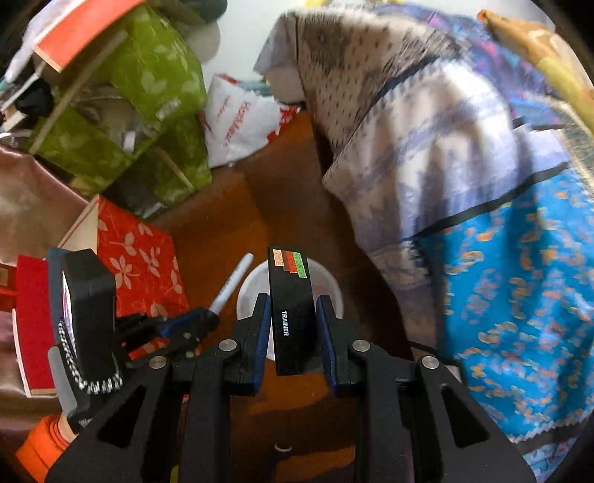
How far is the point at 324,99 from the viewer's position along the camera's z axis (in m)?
0.255

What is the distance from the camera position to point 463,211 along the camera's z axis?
0.423 ft

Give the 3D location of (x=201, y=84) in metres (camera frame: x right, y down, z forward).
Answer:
(-0.201, -0.363, 0.391)

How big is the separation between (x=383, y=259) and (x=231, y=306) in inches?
19.36

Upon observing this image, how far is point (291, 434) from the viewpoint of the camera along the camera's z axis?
1.529ft

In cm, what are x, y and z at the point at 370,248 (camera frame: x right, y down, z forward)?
(8.7, 0.2, 23.7)

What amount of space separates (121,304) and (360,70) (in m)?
0.557

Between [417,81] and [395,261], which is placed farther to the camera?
[395,261]

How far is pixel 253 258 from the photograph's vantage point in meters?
0.637

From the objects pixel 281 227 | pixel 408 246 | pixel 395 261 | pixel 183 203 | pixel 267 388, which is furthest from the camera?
pixel 183 203

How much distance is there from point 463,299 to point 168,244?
2.496 feet

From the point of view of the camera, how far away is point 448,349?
14.5 centimetres

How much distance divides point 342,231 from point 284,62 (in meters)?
0.437

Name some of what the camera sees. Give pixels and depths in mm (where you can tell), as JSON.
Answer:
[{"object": "marker", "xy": [232, 284]}, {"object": "flat black box", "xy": [291, 308], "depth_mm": 117}]

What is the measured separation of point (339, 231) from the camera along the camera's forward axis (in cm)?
60.6

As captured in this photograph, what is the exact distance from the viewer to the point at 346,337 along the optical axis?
82 mm

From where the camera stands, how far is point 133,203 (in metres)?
0.686

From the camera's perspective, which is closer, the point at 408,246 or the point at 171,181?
the point at 408,246
